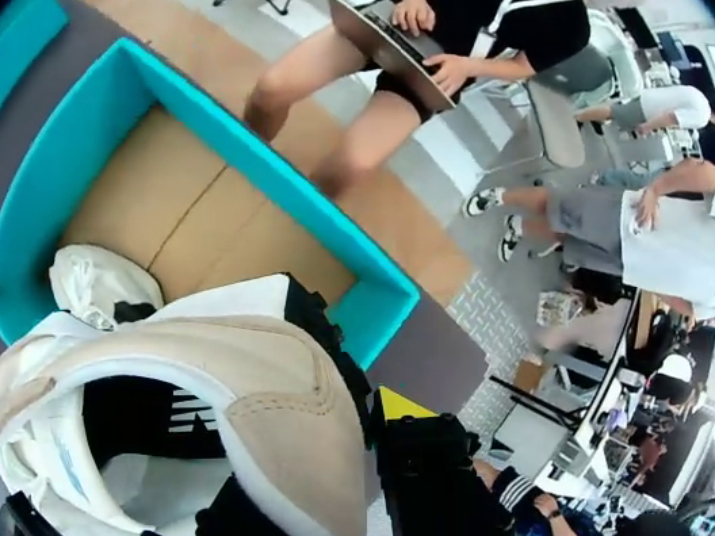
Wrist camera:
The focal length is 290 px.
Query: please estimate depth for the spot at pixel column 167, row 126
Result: 256mm
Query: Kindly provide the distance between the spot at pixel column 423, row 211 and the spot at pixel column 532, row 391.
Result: 1329mm
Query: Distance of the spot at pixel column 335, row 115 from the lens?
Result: 1108mm
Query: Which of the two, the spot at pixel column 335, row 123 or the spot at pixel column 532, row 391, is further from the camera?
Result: the spot at pixel column 532, row 391
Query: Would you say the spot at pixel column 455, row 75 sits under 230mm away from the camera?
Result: nope
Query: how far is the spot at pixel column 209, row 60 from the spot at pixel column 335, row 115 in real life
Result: 631mm
